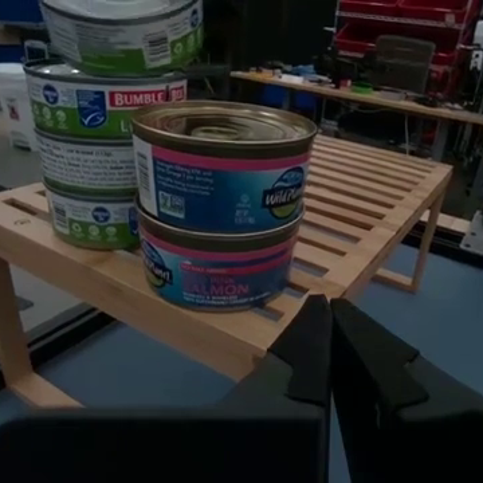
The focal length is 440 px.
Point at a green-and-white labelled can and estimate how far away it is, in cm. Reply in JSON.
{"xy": [134, 38], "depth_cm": 20.7}
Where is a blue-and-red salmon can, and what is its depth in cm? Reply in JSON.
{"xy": [215, 273], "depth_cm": 19.7}
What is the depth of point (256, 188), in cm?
18.0
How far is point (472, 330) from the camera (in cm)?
50.7
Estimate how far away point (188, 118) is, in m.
0.205
